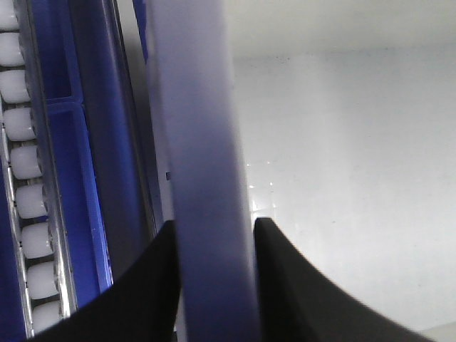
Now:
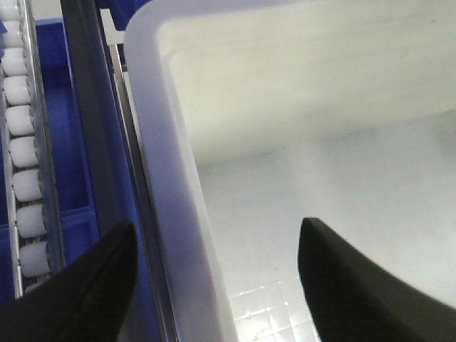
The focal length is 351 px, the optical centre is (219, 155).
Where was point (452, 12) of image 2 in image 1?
out of view
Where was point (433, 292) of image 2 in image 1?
[392, 182]
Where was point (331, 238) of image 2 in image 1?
on the gripper
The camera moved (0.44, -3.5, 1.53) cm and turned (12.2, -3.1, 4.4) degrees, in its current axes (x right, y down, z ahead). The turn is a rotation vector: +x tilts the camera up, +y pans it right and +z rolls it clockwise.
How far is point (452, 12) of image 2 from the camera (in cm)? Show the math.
In image 1: out of view, so can't triangulate
Depth: about 20.0 cm
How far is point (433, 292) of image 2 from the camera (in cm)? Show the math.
In image 1: (392, 182)
Lens distortion: small
With the camera's turn undone = (392, 182) rotated by (-12.2, 3.1, -4.4) degrees = (428, 246)
Disparity in y = 246 - 292 = -46 px
Pixels from centre = 246 - 155 = 91 px
Depth = (focal length * move down - pixels from centre * move ahead) / disparity = (351 * (-3.5) - 91 * 1.53) / (-46) = (-1228.5 - 139.23) / (-46) = -1367.73 / (-46) = 29.7 cm
